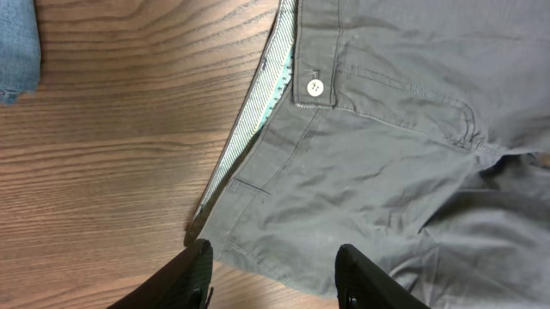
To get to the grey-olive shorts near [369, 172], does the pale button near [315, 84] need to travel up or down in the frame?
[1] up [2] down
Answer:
[2]
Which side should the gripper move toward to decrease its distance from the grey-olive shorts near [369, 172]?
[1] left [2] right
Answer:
[2]
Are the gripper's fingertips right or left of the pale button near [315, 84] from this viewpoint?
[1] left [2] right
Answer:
[1]
